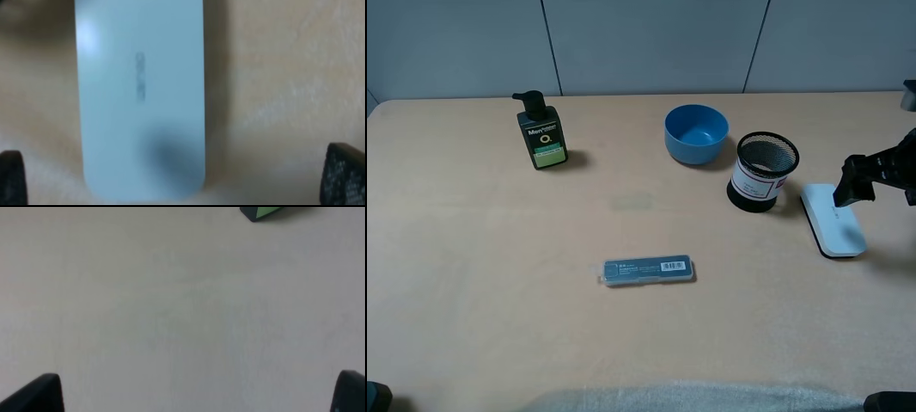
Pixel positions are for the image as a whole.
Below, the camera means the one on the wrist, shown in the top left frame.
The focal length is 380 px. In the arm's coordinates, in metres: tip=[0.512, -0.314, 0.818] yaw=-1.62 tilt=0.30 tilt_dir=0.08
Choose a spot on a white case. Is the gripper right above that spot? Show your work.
White case: pixel (139, 65)
Spot straight below the gripper: (174, 127)
Gap right in the image: about -0.018 m
Gap up in the image: about 0.030 m
Image right, in the arm's axes = (cos(yaw), sin(yaw)) = (cos(-1.62), sin(-1.62)) = (-0.049, -0.999)
Image up, in the arm's axes = (-sin(yaw), cos(yaw)) = (0.999, -0.049)
Move = gap right * image right + gap up * image up = -0.018 * (-0.049, -0.999) + 0.030 * (0.999, -0.049) = (0.031, 0.017) m
New position = tip + move = (0.512, -0.314) + (0.031, 0.017) = (0.543, -0.297) m
Distance to move = sqrt(0.031^2 + 0.017^2) = 0.035 m
Lined up (within 0.02 m)? 0.035 >= 0.02, so no
